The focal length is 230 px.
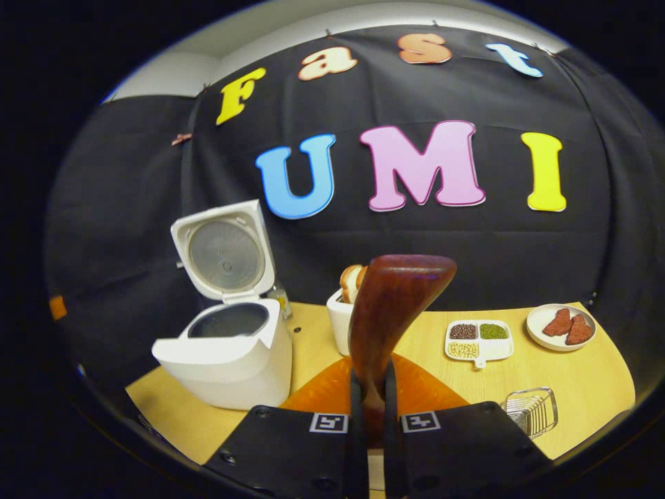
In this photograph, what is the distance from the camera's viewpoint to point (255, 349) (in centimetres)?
28.6

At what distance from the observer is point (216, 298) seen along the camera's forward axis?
21.48 inches

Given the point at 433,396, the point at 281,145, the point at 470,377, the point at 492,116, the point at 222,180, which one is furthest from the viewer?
the point at 222,180

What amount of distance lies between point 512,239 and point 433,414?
678mm

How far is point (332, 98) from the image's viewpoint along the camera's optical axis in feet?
2.053

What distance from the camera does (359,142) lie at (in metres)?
0.636

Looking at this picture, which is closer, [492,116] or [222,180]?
[492,116]

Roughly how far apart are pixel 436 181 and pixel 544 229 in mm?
397

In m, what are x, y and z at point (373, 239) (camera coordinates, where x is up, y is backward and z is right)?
(0.037, -0.700, 0.131)

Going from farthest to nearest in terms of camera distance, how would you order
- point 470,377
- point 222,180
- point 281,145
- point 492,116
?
point 222,180 > point 281,145 > point 492,116 > point 470,377

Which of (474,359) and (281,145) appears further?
(281,145)

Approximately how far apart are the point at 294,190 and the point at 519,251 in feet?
2.609

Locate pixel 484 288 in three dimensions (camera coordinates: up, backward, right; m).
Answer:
(-0.142, -0.572, 0.477)

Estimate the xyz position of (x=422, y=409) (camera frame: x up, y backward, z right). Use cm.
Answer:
(-7.4, -6.1, 3.2)

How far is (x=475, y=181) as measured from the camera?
0.513 m

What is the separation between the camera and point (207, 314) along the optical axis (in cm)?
47.5

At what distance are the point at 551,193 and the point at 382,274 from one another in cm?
74.7

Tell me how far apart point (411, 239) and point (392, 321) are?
0.614 meters

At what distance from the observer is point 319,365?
1.474 feet

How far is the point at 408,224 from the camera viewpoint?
63.8cm

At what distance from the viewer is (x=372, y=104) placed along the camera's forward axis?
57.8 centimetres

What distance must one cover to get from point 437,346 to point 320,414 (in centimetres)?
46.9

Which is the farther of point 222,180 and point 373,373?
point 222,180
